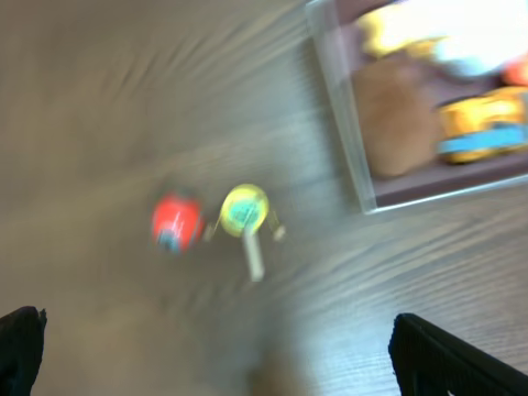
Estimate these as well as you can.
Operator: Quick one: is the brown plush at (x=399, y=120) under 14 centimeters wide? Answer yes or no.
Robot: yes
Operator: Give me a length estimate for the brown plush at (x=399, y=120).
Robot: 10.2 centimeters
Operator: How far off is the brown plush at (x=399, y=120) from whoever took this picture?
Robot: 29.9 centimeters
